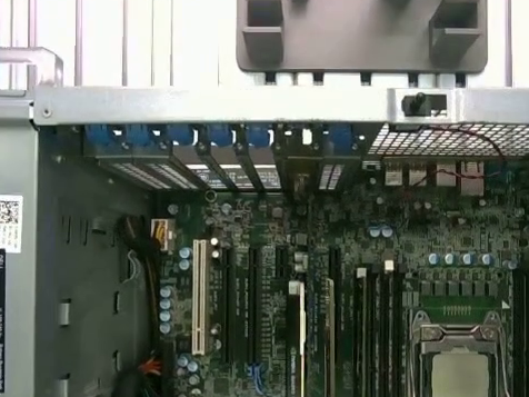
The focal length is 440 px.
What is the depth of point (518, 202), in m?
0.344
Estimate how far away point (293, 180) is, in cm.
29.3
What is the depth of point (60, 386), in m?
0.216
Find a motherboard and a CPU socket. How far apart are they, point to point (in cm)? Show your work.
Motherboard: pixel (407, 300), depth ≈ 34.1 cm
CPU socket: pixel (458, 394), depth ≈ 33.2 cm
Offset across the image ≈ 7.9 cm
Depth offset = 34.1 − 33.2 = 0.9 cm
Distance = √(offset across the image² + depth offset²) = √(7.9² + 0.9²) = 8.0 cm
